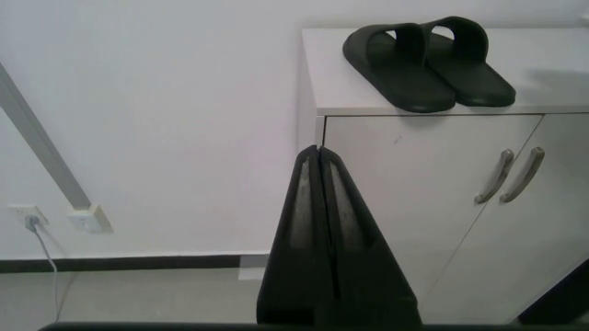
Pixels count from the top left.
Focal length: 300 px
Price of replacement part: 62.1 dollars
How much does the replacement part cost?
62.1 dollars
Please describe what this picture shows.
A dark gripper points into a room with a plain white wall and a white cabinet that has a pair of dark slides on top.
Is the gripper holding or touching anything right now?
No, its jaws are closed and don't appear to be holding anything.
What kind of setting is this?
Indoors, beside a white wall
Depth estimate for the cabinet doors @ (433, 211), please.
about 46.8 centimeters
